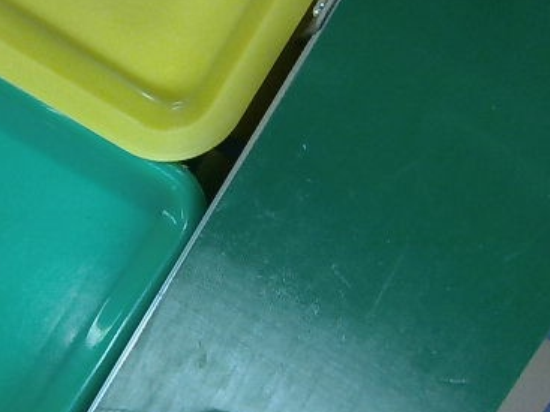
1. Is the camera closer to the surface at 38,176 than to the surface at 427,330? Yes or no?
no
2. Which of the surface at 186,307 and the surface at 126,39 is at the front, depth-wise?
the surface at 186,307
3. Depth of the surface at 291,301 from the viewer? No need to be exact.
0.29 m
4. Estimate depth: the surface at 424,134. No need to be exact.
0.28 m
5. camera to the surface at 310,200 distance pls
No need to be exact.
0.28 m
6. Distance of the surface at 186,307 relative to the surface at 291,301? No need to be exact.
0.04 m
